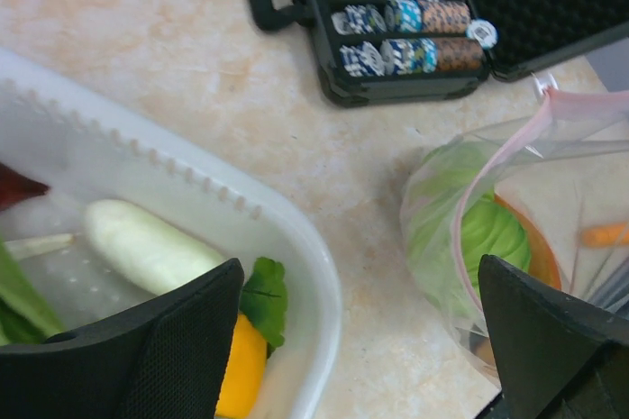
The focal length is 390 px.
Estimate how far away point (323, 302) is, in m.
0.251
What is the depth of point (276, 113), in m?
0.427
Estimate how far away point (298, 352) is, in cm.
27.4
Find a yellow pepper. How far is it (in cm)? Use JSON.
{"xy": [241, 385], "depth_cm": 28.2}
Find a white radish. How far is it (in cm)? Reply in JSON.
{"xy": [148, 250], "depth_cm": 29.9}
